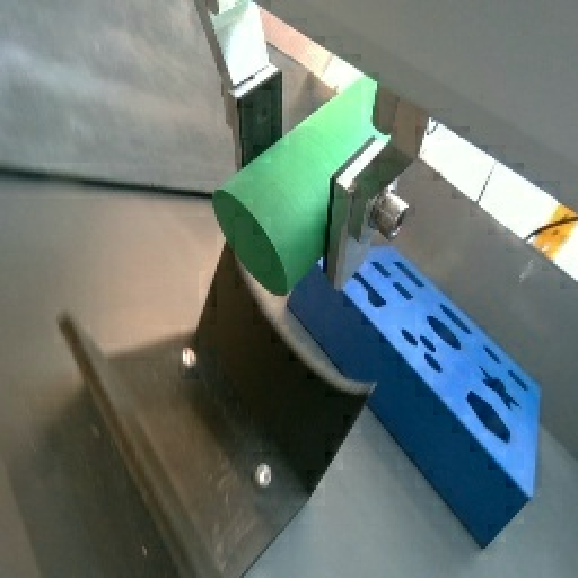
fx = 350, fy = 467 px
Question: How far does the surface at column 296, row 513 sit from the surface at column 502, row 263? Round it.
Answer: 19 inches

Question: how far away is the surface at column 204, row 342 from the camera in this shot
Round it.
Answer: 10 inches

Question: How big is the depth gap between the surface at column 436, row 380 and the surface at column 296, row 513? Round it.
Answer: 4 inches

